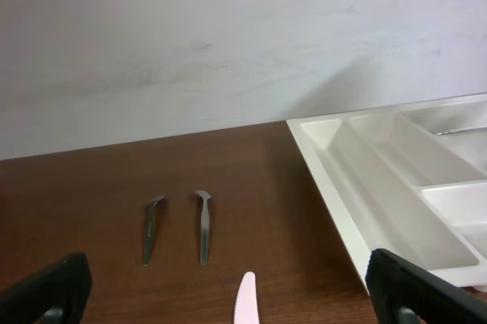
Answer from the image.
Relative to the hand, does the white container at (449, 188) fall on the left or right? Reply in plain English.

Right, I think.

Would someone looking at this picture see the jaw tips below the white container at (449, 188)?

Yes.

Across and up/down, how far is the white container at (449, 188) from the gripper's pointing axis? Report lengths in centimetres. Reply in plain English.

You'd move 22.5 cm to the right and 8.2 cm down.

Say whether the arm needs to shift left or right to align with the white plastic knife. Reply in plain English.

Looks like right.

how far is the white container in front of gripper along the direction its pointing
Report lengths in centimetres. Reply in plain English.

The white container: 18.6 cm.

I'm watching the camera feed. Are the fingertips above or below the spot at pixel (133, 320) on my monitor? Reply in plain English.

In the frame, the fingertips are above the spot at pixel (133, 320).

